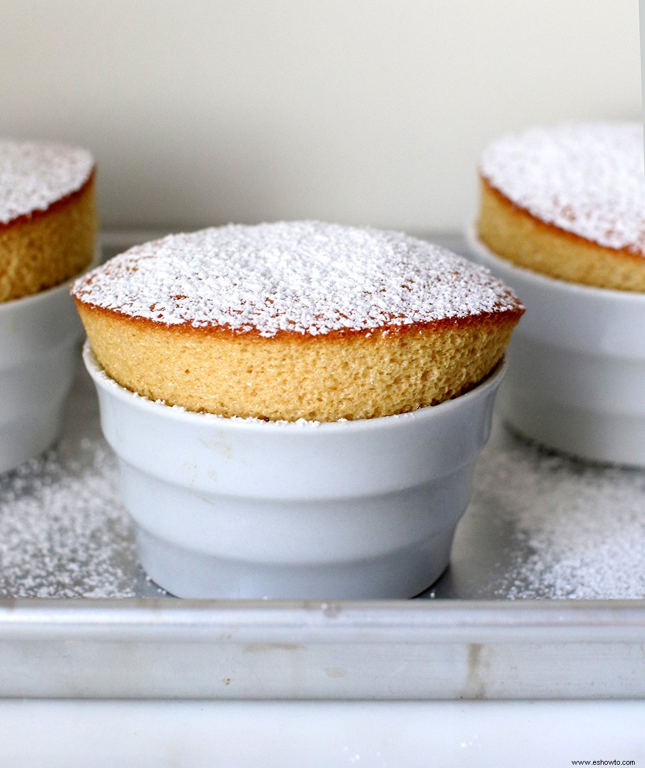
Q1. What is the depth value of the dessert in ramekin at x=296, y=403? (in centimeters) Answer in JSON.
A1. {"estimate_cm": 29.7}

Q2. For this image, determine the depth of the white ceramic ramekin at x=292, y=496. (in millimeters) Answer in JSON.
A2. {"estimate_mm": 302}

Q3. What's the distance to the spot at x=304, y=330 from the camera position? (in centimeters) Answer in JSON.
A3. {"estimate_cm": 29.2}

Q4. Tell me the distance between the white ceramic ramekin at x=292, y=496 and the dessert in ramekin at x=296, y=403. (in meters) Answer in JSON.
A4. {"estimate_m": 0.021}

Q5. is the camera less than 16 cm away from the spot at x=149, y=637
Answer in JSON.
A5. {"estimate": false}

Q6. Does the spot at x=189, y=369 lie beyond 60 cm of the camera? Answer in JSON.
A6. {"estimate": false}

